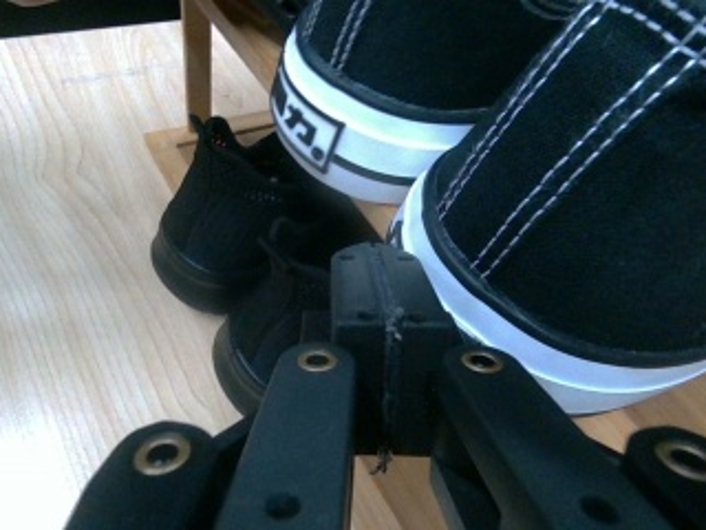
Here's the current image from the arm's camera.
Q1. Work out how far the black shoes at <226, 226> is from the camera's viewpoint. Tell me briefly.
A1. 26.5 centimetres from the camera.

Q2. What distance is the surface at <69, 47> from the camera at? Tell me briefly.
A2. Roughly 45.1 centimetres from the viewpoint.

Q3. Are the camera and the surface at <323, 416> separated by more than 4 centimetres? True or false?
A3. true

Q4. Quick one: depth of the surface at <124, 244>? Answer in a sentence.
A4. I'd estimate 33.8 centimetres.

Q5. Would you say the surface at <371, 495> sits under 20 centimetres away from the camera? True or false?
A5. false

